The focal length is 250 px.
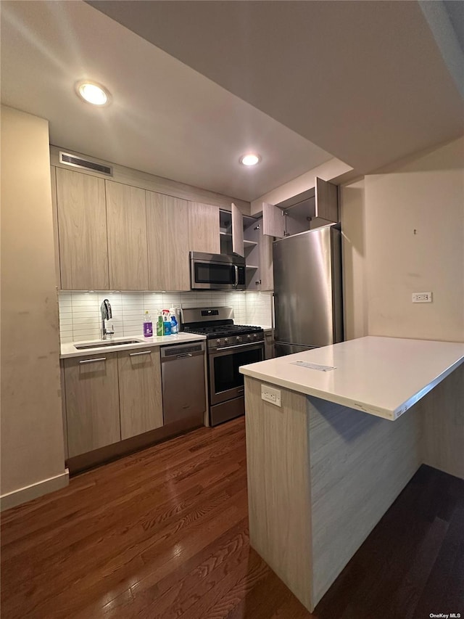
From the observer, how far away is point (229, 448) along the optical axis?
213cm

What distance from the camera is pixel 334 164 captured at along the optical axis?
2.30 meters

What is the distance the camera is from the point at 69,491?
1.70m

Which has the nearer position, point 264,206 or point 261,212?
point 264,206

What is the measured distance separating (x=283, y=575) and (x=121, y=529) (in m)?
0.91

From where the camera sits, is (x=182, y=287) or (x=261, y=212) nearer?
(x=182, y=287)

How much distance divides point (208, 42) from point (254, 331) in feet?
7.80

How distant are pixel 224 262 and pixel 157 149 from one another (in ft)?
4.35

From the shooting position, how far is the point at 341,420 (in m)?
1.09

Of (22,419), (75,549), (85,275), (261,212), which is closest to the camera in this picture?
(75,549)

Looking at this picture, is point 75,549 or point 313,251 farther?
point 313,251

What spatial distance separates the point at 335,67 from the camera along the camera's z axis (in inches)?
43.0

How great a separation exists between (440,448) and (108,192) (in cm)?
336

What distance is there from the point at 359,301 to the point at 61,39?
2.69m

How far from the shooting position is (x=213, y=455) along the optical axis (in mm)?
2031

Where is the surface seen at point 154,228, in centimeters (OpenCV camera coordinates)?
(-79, -83, 250)

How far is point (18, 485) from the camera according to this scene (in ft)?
5.25

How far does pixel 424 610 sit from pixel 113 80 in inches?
114

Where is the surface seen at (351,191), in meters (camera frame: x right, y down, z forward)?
(1.17, -1.16, 2.41)

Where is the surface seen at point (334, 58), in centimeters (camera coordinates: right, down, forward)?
(44, -107, 105)

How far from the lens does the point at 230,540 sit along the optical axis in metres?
1.28

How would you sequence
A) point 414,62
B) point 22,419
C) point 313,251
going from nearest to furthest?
point 414,62 → point 22,419 → point 313,251

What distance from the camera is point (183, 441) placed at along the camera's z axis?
7.48 feet
